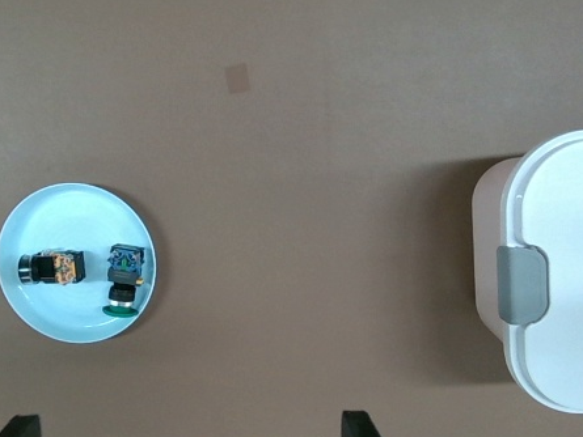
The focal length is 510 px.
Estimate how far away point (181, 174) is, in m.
0.57
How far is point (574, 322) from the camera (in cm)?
40.1
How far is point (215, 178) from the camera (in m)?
0.56
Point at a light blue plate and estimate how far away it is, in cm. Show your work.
Location: (79, 217)
Edges: (75, 183), (75, 342)
Size in the image = 342 - 183 = 159 px
Real size: about 18.3 cm
Distance = focal length * real size / size in the image = 510 * 18.3 / 159 = 58.7 cm
